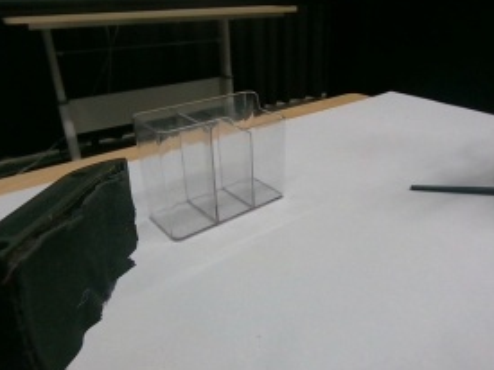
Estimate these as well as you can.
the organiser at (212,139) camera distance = 33.0 cm
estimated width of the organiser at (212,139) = 13.6 cm
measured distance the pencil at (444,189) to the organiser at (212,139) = 25.7 cm
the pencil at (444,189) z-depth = 42.4 cm
